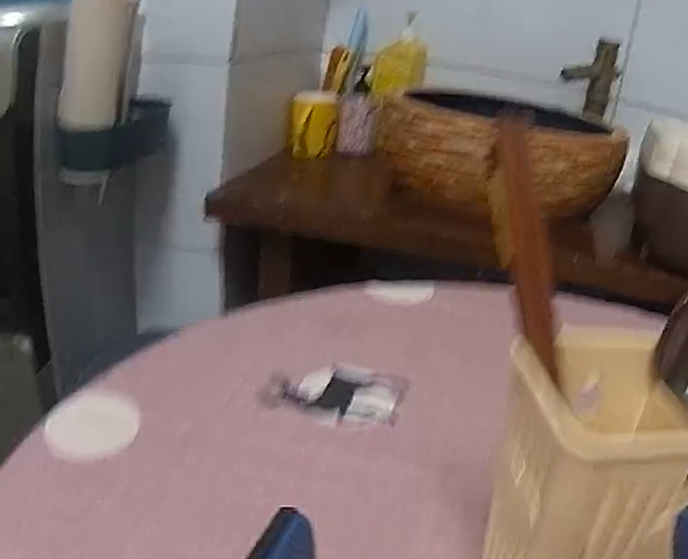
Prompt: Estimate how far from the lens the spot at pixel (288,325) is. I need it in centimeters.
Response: Roughly 54 centimeters

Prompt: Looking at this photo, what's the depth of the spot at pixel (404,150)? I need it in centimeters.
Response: Roughly 86 centimeters

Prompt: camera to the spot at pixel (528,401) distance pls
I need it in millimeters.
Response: Roughly 206 millimeters

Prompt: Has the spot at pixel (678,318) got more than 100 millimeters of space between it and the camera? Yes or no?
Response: Yes

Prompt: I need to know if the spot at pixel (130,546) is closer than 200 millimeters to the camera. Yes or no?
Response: No

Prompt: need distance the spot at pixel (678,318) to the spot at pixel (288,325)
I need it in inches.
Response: Roughly 14 inches

